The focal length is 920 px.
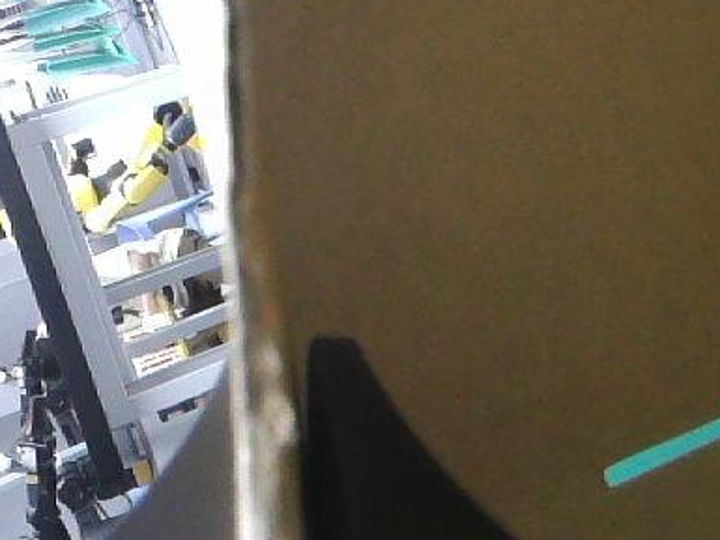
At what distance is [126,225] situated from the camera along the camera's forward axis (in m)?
3.151

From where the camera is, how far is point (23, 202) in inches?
56.25

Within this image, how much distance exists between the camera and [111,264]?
10.234ft

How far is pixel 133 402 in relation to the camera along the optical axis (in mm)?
1619

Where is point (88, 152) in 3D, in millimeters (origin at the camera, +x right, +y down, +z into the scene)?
(-893, -385, 2971)

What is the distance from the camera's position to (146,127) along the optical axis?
8.963ft

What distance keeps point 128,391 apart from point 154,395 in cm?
4.7

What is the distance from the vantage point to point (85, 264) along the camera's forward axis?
151.9cm

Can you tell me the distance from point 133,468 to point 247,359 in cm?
163.7

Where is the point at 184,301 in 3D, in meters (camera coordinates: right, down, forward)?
(-0.530, 0.097, 2.783)

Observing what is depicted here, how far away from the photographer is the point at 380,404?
0.100 meters

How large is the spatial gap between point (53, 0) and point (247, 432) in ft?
9.623

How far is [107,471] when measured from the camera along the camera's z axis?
1.628 metres

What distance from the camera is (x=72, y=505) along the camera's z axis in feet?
5.840

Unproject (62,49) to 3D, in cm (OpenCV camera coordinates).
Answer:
(-93.4, -69.1, 279.9)
